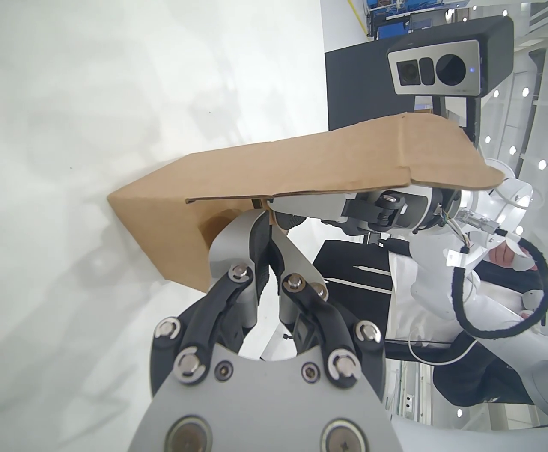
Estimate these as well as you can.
1. At what distance from the camera does point (150, 254) appear? I need it in cm. No need to be exact. Number only.
16
2. i need the depth for point (145, 391)
I need it in cm. No need to be exact. Number only.
17
3. Is point (288, 43) in excess of 70 cm from the lens? (Y/N)
N
4. What's the distance to point (435, 349) from the camera position? I need it in cm. No need to be exact. Number only.
64
5. What depth would a depth sensor at the camera report for point (94, 156)? I need it in cm. No need to be exact. Number only.
12
